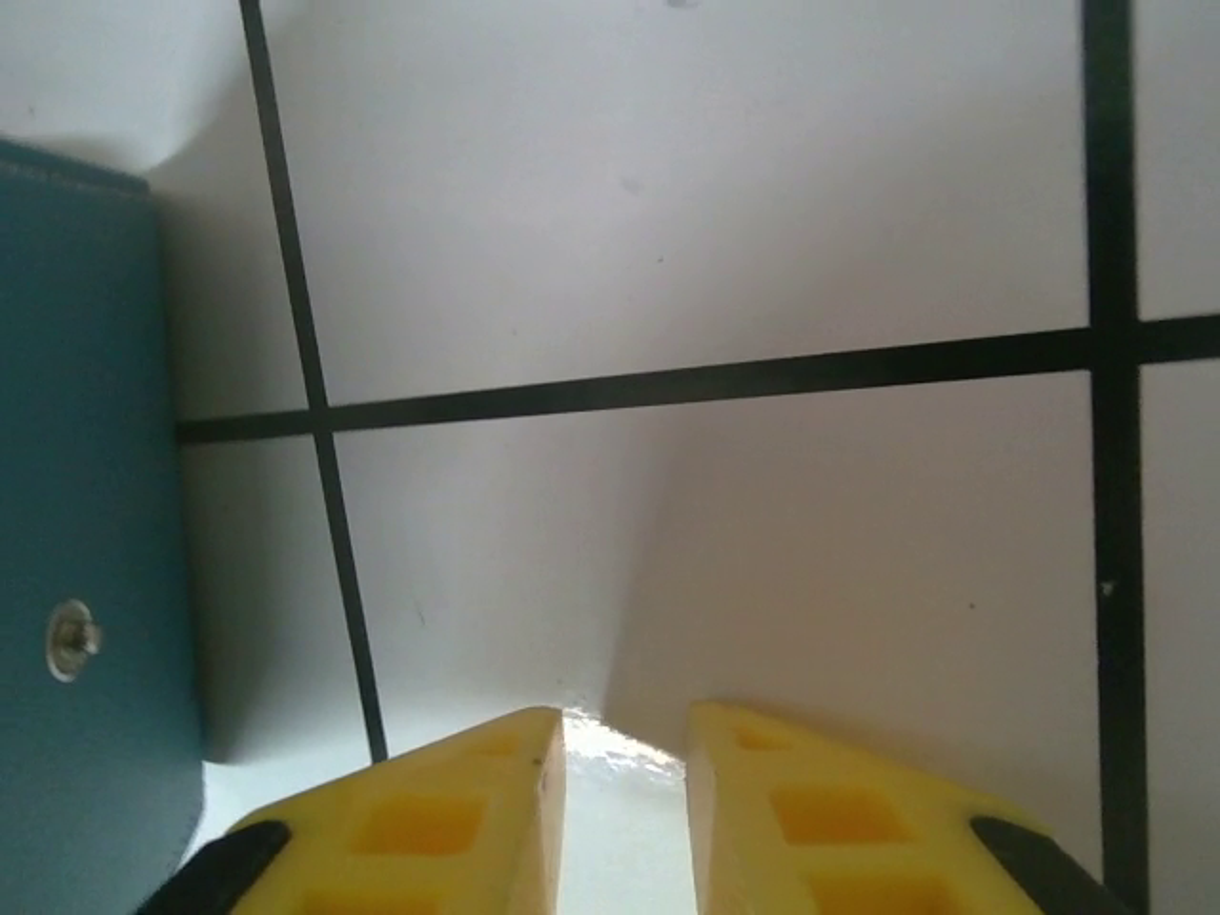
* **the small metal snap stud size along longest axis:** 1cm
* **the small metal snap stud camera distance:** 10cm
